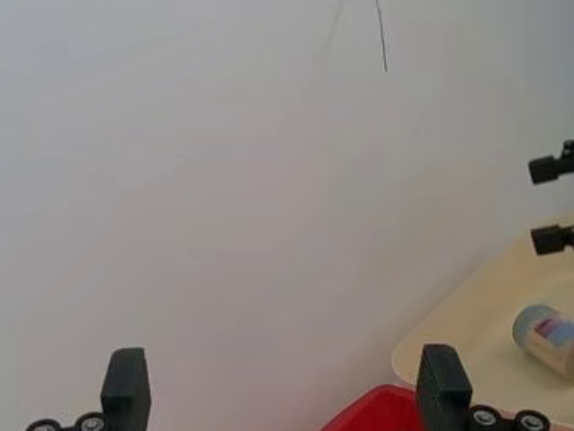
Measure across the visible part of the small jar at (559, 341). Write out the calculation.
Actual span ≈ 5.0 cm
Edges: (543, 367), (572, 322)
Apparent span = √((572 − 543)² + (367 − 322)²) = 54 px
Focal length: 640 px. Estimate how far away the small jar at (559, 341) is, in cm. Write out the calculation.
Distance = focal length × actual span / apparent span = 640 × 5.0 / 54 = 59.3 cm
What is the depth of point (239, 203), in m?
0.540
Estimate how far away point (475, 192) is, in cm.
75.5
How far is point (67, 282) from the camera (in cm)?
45.3
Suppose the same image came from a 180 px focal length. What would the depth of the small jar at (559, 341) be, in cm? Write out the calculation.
Distance = focal length × actual span / apparent span = 180 × 5.0 / 54 = 16.7 cm
